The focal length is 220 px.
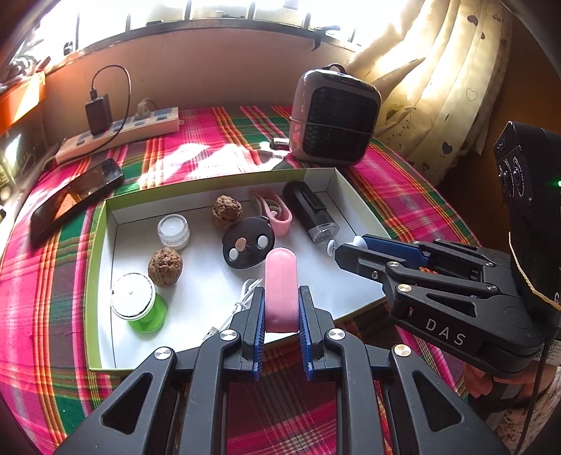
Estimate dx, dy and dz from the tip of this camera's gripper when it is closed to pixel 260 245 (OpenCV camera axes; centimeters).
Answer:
(-1.4, -2.9, 3.0)

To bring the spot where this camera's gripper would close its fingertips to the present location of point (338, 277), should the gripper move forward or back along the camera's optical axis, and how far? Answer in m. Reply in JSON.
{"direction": "forward", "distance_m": 0.051}

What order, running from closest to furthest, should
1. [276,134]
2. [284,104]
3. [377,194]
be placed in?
[377,194], [276,134], [284,104]

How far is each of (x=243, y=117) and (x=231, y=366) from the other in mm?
427

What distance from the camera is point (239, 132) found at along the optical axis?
0.329 m

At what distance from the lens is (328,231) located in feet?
0.630

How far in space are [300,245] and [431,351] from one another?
0.167 metres

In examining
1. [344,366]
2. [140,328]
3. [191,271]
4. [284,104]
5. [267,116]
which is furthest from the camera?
[284,104]

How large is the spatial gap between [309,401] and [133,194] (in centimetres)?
21.8

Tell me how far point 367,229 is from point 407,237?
79 millimetres

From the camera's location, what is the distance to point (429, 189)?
1.110ft

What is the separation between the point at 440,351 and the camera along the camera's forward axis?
0.146m

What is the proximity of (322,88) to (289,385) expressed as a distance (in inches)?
11.49

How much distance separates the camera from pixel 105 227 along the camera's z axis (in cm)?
14.2

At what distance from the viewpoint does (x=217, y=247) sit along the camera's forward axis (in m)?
0.179

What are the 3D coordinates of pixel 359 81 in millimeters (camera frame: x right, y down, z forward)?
(101, -201, 209)

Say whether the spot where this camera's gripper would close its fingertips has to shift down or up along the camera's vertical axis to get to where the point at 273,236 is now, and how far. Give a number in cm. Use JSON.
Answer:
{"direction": "up", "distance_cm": 3.6}

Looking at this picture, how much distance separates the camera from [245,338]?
7.7 centimetres

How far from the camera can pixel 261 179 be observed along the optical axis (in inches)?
8.06

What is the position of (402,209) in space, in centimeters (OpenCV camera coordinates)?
(17.4, -4.1, 27.1)

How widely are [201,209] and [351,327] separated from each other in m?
0.173

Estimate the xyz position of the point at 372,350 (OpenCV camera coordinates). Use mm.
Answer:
(36, 44, 71)

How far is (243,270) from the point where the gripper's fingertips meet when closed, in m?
0.051

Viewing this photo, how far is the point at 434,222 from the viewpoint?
27.0cm

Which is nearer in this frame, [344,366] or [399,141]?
[344,366]

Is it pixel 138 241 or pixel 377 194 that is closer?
pixel 138 241

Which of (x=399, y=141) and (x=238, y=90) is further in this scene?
(x=399, y=141)
